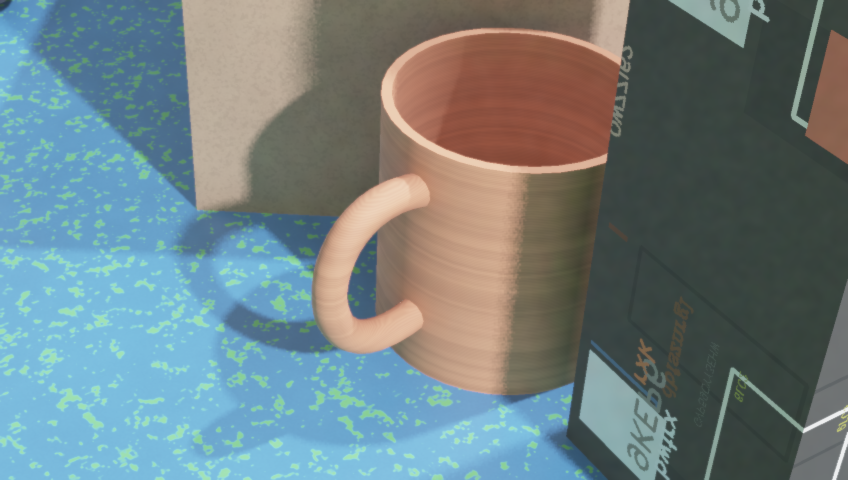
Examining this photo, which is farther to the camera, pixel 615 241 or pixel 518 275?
pixel 518 275

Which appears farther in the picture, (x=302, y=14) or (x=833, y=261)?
(x=302, y=14)

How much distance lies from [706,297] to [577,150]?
126mm

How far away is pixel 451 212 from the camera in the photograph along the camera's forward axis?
0.382 m

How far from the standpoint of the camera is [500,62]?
17.11 inches

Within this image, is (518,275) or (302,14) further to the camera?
(302,14)

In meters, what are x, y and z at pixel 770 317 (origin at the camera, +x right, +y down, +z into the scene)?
(0.077, 0.017, 0.309)

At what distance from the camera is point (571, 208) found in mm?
378

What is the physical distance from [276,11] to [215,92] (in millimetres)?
37

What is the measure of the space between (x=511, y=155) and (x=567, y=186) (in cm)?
8.5

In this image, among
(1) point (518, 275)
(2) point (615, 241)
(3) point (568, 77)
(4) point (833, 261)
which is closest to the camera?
(4) point (833, 261)

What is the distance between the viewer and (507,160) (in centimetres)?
45.7

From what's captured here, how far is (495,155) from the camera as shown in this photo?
1.496 ft

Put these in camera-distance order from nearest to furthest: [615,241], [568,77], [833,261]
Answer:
[833,261] < [615,241] < [568,77]

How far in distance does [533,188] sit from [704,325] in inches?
2.54

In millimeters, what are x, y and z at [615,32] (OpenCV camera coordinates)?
(60, -65, 438)

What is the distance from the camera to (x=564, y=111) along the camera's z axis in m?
0.440

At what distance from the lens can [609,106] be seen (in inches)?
16.77

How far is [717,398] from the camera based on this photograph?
0.335m

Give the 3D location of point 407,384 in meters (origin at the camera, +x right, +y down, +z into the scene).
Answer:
(-0.005, 0.043, 0.419)

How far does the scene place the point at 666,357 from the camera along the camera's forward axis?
0.348 metres

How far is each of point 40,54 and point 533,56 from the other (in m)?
0.231

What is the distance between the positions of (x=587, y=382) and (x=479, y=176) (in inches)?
2.56
